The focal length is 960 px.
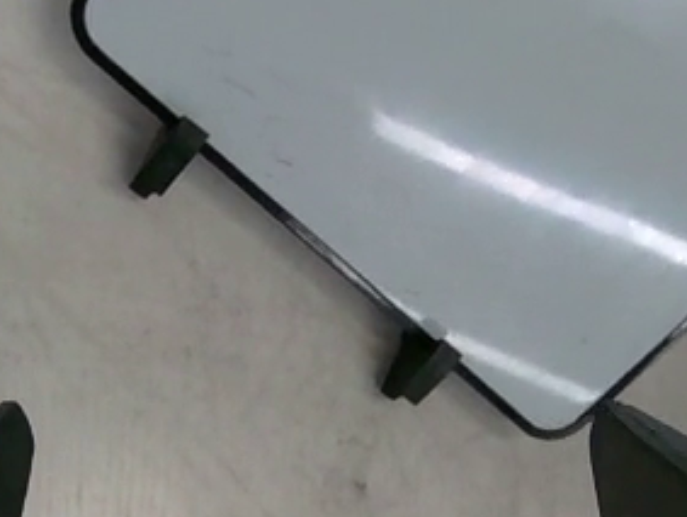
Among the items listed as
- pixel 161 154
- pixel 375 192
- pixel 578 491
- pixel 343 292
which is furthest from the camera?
pixel 578 491

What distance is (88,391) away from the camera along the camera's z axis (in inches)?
14.05

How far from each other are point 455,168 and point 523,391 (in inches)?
4.43

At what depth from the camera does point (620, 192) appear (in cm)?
41.3

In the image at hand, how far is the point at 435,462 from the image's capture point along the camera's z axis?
0.44 m

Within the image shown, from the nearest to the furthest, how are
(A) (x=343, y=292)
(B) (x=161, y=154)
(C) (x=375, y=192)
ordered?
(B) (x=161, y=154), (C) (x=375, y=192), (A) (x=343, y=292)

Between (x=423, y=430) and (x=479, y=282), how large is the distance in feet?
0.26

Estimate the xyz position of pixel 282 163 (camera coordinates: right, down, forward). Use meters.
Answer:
(-0.025, -0.038, 0.387)

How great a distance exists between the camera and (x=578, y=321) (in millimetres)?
431

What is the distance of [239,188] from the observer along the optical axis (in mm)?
411

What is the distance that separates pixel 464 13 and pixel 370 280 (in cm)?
11.5

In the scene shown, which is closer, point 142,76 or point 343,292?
point 142,76

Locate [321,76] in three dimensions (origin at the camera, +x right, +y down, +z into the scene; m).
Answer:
(-0.009, -0.071, 0.378)

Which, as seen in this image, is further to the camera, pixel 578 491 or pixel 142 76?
pixel 578 491

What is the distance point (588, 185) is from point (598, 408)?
0.358 ft

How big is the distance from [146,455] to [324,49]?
172 mm

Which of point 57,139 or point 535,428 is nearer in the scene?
point 57,139

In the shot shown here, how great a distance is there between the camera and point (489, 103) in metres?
0.39

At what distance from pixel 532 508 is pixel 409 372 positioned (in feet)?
0.37

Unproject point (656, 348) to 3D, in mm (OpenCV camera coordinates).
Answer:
(145, 42, 442)

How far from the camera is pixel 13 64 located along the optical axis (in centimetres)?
36.6

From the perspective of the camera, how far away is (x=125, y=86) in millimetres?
368

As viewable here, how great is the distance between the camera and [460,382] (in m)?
0.46
